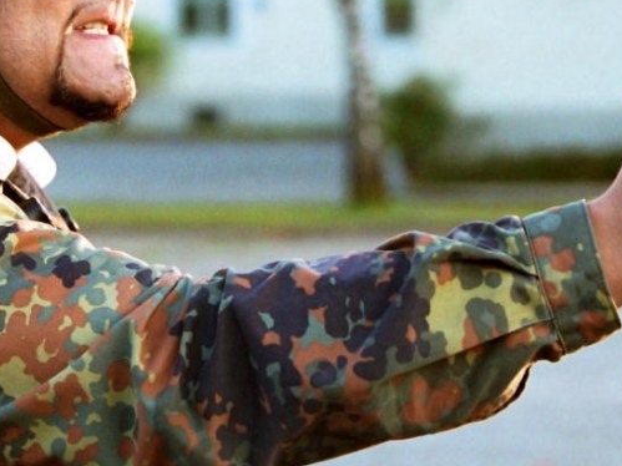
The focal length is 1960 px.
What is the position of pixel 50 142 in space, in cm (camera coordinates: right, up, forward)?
(-393, 138, 3027)

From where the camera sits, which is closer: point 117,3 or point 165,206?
point 117,3

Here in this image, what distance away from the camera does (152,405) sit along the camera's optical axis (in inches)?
74.7

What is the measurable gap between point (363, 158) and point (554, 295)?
18.7 metres

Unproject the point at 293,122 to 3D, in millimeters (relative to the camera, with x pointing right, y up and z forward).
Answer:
(-294, 1857, 33216)

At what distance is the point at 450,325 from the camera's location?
1873 millimetres

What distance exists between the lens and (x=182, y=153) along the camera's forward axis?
30439mm

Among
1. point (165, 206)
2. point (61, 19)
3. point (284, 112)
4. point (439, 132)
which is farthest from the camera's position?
point (284, 112)

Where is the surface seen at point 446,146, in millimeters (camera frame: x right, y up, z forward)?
(1835, 1170, 26578)

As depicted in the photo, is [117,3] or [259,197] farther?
[259,197]

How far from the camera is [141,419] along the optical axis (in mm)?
1906

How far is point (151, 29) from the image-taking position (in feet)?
108

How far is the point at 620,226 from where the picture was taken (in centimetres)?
190

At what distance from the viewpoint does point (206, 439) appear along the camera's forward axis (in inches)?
74.9

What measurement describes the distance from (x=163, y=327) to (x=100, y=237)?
16.1m

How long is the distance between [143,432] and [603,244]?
18.7 inches

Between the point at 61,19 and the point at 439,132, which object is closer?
the point at 61,19

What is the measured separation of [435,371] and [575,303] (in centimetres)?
15

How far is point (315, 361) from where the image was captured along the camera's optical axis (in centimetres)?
190

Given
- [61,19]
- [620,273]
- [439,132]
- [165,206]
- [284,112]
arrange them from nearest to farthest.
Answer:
1. [620,273]
2. [61,19]
3. [165,206]
4. [439,132]
5. [284,112]

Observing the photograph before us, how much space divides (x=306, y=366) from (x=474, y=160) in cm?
2289

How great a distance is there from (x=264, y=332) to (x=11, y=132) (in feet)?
1.90

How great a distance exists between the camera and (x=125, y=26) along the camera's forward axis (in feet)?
7.67
